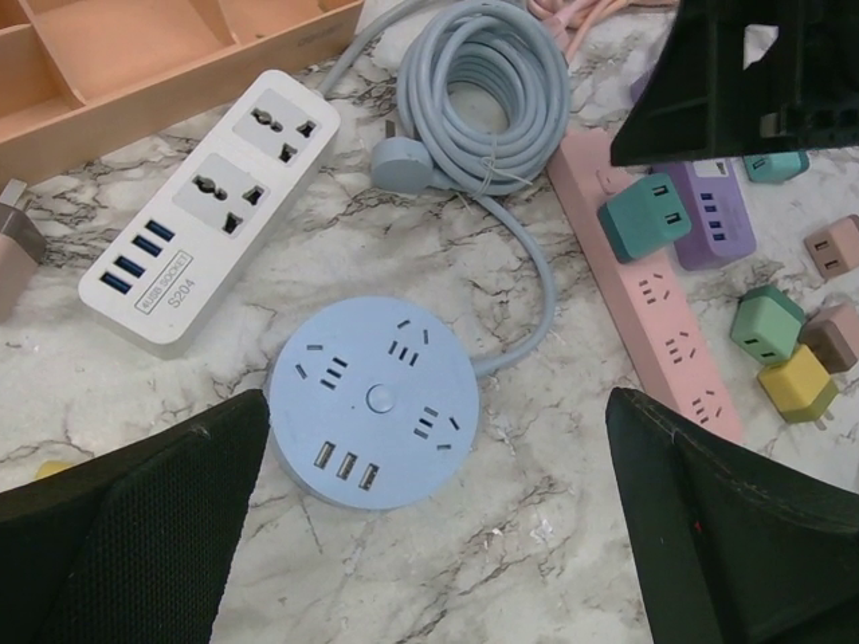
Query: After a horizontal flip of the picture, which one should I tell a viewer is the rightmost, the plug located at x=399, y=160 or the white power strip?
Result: the white power strip
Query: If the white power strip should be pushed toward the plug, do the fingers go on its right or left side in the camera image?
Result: left
